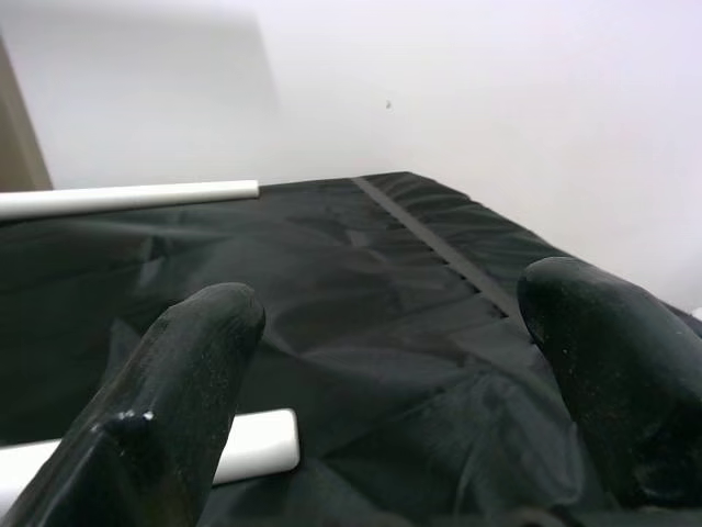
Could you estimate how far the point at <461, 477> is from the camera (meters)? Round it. 0.17 meters
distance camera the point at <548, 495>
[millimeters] 159 millimeters
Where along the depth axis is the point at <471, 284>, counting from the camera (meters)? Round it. 0.34 meters
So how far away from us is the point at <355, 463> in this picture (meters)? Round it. 0.17 meters
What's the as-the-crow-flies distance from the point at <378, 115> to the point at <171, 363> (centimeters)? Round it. 70 centimeters
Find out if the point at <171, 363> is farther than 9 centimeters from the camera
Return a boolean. False
